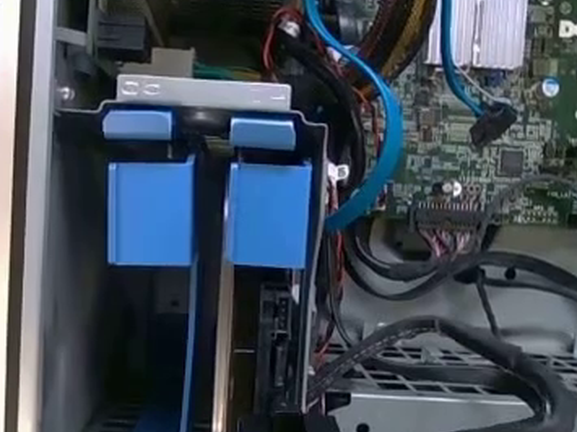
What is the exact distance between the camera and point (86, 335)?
21.3 cm

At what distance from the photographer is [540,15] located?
12.16 inches

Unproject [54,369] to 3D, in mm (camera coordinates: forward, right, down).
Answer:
(182, -69, 45)

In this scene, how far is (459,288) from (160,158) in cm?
19.9

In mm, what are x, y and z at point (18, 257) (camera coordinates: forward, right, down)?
(148, -65, 10)

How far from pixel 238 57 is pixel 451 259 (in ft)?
0.442

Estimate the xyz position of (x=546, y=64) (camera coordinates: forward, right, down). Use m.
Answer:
(0.305, 0.117, -0.069)

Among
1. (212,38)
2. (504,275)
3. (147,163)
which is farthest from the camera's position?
(504,275)

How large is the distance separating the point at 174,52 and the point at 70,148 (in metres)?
0.063

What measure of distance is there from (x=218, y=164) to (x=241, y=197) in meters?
0.017

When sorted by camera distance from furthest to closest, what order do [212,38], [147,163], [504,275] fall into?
[504,275], [212,38], [147,163]

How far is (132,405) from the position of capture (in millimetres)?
251

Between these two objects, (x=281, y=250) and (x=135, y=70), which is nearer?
(x=281, y=250)

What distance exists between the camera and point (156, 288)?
30.4 cm

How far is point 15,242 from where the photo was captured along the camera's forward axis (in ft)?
0.487

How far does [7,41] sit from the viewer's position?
31.0 cm

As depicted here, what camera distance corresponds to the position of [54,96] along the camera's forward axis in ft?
0.505

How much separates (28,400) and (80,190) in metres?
0.062

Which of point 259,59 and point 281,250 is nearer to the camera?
point 281,250

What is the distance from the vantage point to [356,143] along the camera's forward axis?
23.8 cm

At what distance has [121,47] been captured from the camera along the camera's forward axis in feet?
0.575

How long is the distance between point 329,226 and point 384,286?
0.103m
